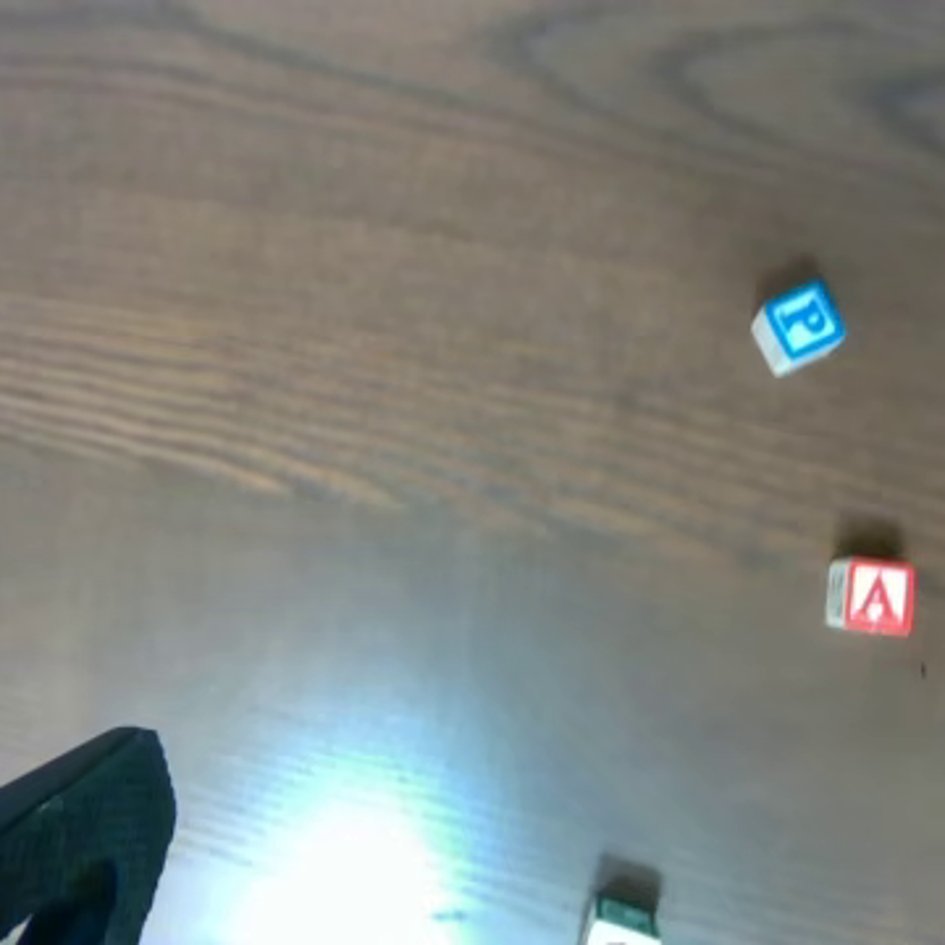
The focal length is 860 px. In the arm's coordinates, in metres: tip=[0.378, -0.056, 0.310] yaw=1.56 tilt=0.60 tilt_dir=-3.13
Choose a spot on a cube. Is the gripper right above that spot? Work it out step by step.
Cube: pixel (870, 586)
Spot straight below the gripper: (561, 639)
Gap right in the picture ~ 0.137 m
Gap up in the picture ~ 0.024 m
Picture right, in the arm's axes = (cos(yaw), sin(yaw)) = (cos(1.56), sin(1.56)) = (0.011, 1.000)
Picture up, in the arm's axes = (-sin(yaw), cos(yaw)) = (-1.000, 0.011)
Move = gap right * picture right + gap up * picture up = 0.137 * (0.011, 1.000) + 0.024 * (-1.000, 0.011) = (-0.022, 0.137) m
New position = tip + move = (0.378, -0.056) + (-0.022, 0.137) = (0.356, 0.081) m
Length of the move = sqrt((-0.022)**2 + 0.137**2) = 0.139 m
Lined up (within 0.02 m)? 0.139 >= 0.02, so no
